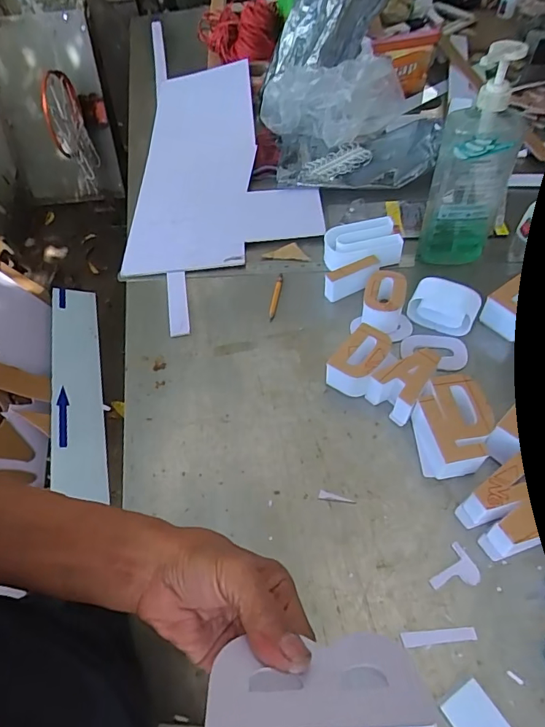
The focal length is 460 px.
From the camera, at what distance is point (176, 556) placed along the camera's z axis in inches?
11.42

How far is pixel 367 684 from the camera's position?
23.4cm

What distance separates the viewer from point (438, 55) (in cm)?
120.9

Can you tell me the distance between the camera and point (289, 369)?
61.0 cm

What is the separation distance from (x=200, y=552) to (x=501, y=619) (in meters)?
0.32

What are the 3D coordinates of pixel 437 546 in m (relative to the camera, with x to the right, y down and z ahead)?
(0.168, 0.185, 0.469)

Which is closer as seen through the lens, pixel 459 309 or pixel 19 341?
pixel 459 309

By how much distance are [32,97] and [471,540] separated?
237.1 cm

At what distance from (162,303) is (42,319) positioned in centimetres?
113.4

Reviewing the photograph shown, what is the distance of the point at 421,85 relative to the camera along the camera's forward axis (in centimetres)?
107.7

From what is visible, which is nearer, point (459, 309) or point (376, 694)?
point (376, 694)

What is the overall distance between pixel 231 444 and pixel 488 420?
11.40 inches

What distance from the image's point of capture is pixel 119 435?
4.788 feet

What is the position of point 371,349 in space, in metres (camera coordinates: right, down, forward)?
(0.122, -0.017, 0.572)

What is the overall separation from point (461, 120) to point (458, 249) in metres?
0.19

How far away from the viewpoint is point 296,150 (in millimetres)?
879

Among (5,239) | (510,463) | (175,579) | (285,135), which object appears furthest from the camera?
(5,239)

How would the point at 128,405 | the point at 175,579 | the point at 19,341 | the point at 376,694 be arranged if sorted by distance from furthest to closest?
the point at 19,341
the point at 128,405
the point at 175,579
the point at 376,694

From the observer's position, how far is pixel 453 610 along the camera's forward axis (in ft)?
1.42

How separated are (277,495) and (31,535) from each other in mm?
266

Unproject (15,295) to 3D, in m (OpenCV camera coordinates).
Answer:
(-0.896, -0.239, 1.611)

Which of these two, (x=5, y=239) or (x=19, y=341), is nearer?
(x=19, y=341)

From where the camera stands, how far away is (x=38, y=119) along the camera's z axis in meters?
2.01
